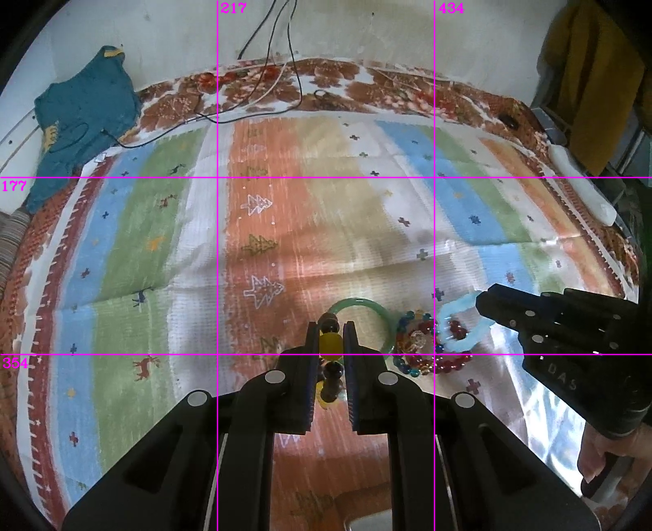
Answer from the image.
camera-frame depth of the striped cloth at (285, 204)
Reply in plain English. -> 32.3 cm or so.
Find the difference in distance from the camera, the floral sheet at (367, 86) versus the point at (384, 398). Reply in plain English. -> By about 53.1 cm.
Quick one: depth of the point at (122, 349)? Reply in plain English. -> Approximately 18.8 cm.
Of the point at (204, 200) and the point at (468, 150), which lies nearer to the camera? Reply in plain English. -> The nearer one is the point at (204, 200).
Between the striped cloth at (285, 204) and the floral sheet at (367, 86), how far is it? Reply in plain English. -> approx 56.6 cm
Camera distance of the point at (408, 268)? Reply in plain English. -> Approximately 28.6 cm.
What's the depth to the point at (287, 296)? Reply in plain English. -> Its depth is about 25.2 cm.
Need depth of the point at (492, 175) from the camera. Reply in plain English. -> Around 46.0 cm.
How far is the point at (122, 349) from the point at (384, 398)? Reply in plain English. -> roughly 27.1 cm
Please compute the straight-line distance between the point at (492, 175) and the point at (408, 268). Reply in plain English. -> Roughly 39.6 cm in a straight line.
